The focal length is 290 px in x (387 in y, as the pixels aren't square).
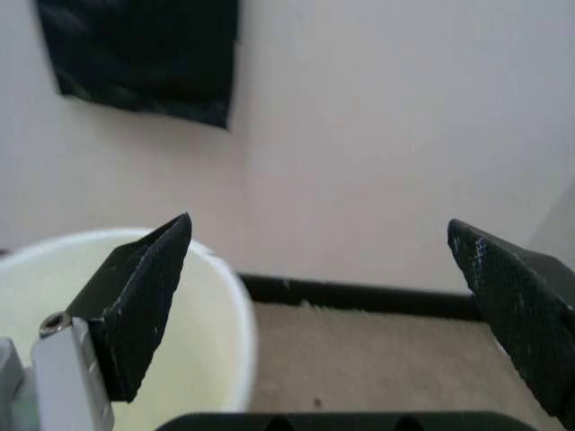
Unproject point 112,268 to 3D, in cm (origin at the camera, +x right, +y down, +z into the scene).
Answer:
(-5.1, 1.1, 8.6)

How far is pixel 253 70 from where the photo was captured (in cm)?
46.4

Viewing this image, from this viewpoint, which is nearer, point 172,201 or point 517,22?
point 517,22

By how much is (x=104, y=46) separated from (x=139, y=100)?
7.3 centimetres

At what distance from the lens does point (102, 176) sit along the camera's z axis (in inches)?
21.45

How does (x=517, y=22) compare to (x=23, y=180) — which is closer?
(x=517, y=22)

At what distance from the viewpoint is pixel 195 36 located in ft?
1.401

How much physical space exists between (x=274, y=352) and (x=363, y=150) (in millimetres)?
312

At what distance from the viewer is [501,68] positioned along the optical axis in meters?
0.437

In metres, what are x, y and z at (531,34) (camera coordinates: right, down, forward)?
(0.359, -0.198, 0.420)

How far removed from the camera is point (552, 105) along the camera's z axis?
45.0 cm

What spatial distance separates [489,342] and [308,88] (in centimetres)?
51.6

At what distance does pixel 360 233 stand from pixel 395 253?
0.077 m

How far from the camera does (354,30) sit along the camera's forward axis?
43.3 centimetres

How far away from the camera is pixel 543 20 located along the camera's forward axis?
41.3cm

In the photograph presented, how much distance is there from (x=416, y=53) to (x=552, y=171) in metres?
0.286

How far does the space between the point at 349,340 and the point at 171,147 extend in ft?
1.399

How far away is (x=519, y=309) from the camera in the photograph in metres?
0.083

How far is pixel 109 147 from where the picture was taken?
52.5 cm

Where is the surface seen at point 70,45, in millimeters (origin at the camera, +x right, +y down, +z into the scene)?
(-334, -200, 450)
